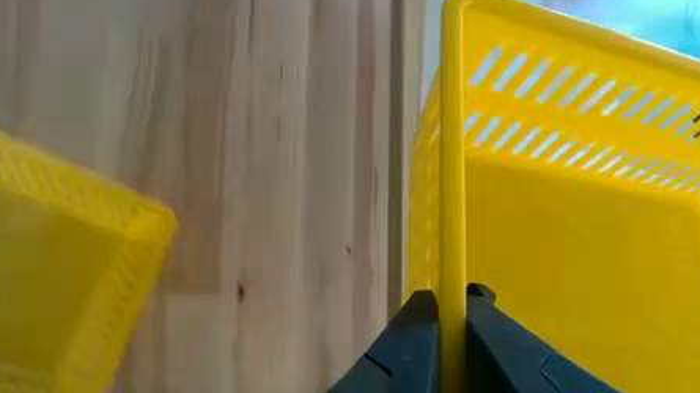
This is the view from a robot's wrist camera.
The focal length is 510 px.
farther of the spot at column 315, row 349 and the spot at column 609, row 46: The spot at column 315, row 349
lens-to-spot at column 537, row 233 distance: 17.6 cm
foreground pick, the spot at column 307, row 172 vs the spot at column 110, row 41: The spot at column 110, row 41
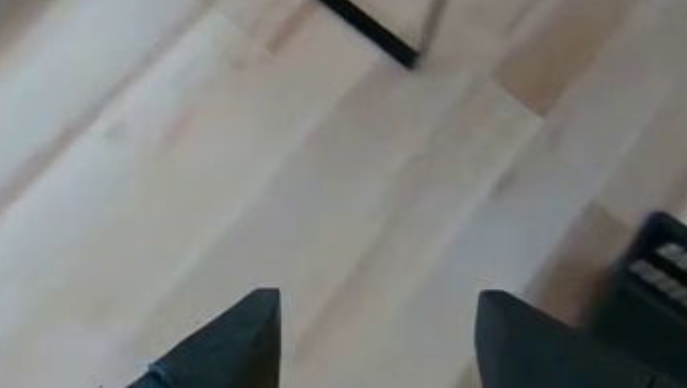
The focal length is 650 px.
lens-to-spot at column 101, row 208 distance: 32.1 cm
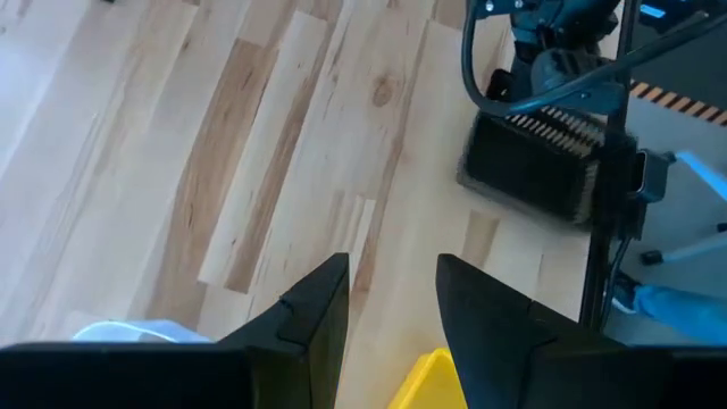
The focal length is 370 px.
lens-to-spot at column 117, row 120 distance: 33.1 cm
